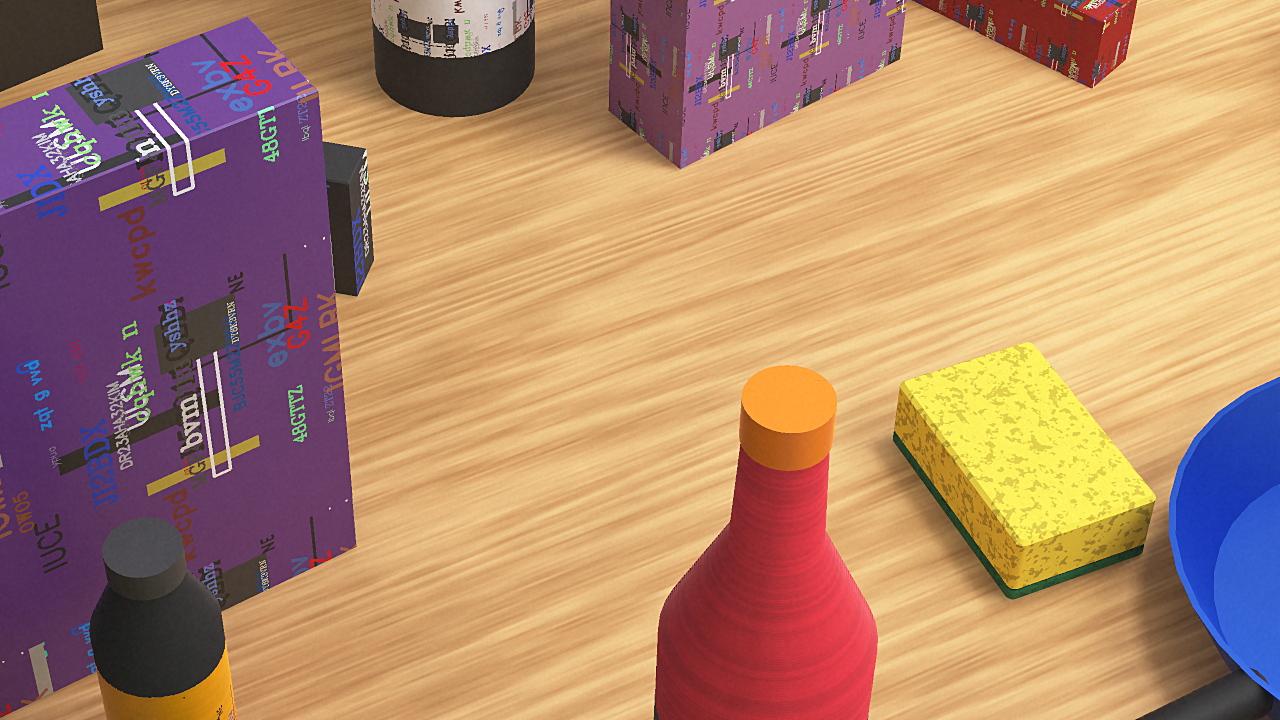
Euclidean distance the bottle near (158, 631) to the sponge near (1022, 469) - 0.399 metres
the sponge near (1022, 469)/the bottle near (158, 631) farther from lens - the sponge
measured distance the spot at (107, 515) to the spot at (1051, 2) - 0.617 metres
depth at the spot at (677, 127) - 1.317 metres
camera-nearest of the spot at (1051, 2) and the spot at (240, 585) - the spot at (240, 585)
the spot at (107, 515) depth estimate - 1.030 metres
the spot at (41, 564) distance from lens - 1.025 metres
